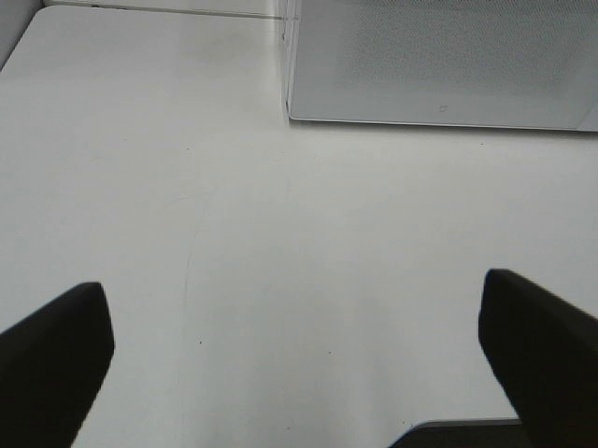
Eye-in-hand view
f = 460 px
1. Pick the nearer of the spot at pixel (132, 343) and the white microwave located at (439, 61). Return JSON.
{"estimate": "spot at pixel (132, 343)"}
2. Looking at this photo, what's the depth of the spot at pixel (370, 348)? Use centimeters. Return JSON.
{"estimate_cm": 37.7}
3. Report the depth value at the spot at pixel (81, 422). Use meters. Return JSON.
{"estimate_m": 0.107}
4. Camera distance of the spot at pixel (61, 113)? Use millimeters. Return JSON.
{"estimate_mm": 529}
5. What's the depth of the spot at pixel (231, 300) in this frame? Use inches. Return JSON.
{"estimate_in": 15.6}
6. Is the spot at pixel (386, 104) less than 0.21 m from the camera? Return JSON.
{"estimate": false}
